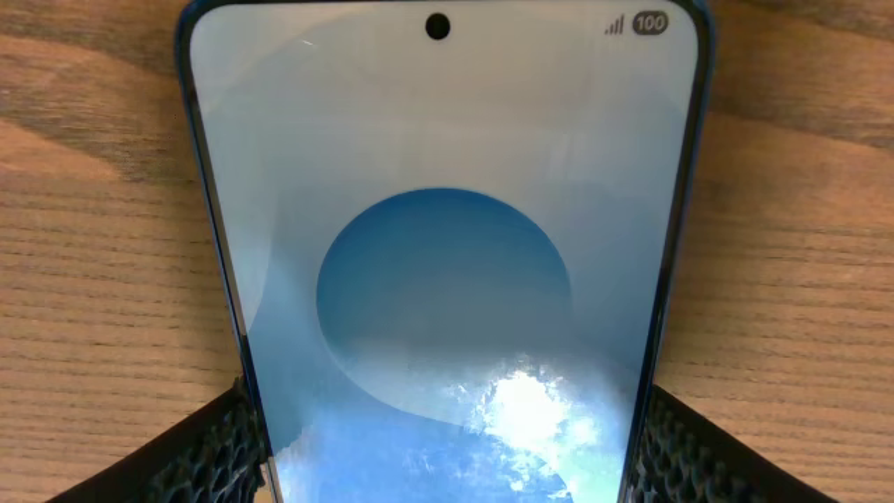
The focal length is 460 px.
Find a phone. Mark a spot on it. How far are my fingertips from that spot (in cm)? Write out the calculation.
Where the fingertips would meet: at (446, 412), depth ≈ 9.5 cm
Phone: at (444, 141), depth ≈ 6.8 cm
Ahead = object depth - fingertip depth = 6.8 - 9.5 = -2.7 cm
Right of the fingertips ≈ 0.0 cm
Down from the fingertips ≈ -5.0 cm
Straight-line distance = √(ahead² + right² + down²) = √((-2.7)² + 0.0² + (-5.0)²) = 5.7 cm
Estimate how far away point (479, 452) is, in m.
0.09
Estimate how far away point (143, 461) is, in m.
0.06
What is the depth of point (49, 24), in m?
0.07
